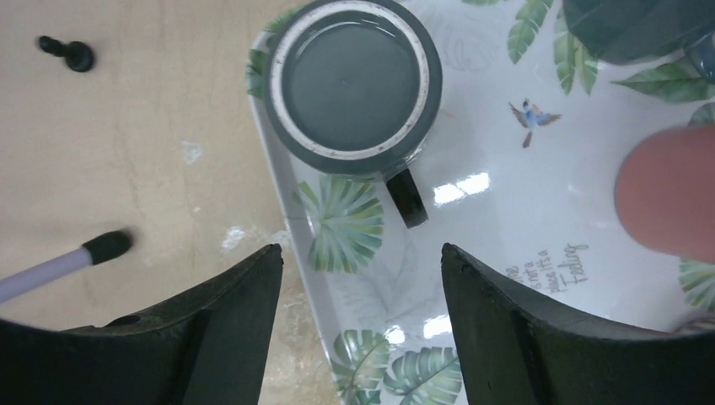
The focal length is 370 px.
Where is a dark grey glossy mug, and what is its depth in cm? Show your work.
Location: (353, 79)
Endpoints: (264, 97), (434, 117)
Size in the image = √((434 − 264)² + (117 − 97)²) = 171 px
Physical size ≈ 7.7 cm
Depth = focal length × physical size / size in the image = 370 × 7.7 / 171 = 16.7 cm
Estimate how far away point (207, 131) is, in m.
0.261
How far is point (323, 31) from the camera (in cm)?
16.3
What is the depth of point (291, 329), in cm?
27.1
